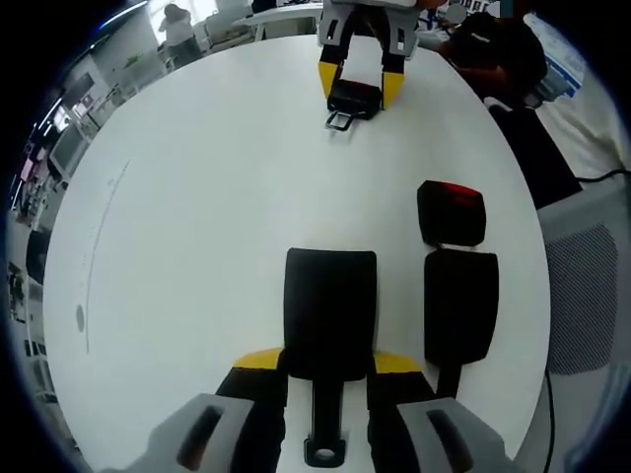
point [352, 109] distance from lens:
0.168 metres
depth offset point [167, 145] relative to point [248, 217]:
0.030 metres
closest to lens, point [290, 329] or point [373, 186]:
point [290, 329]
point [497, 186] camera depth:
0.157 metres
sensor-to-point [250, 219] distance:
0.146 metres
distance from point [290, 329] to point [250, 219]:
0.088 metres
